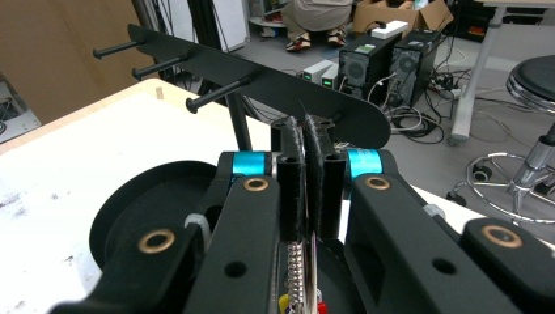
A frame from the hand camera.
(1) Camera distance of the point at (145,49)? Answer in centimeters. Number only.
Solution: 24.6
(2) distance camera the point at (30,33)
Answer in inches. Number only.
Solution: 54.2
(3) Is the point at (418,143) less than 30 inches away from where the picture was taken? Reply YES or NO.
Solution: NO
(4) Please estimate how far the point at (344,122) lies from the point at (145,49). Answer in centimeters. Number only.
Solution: 19.8
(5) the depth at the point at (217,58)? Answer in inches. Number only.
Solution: 7.4
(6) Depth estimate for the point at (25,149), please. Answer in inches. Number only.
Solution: 18.4
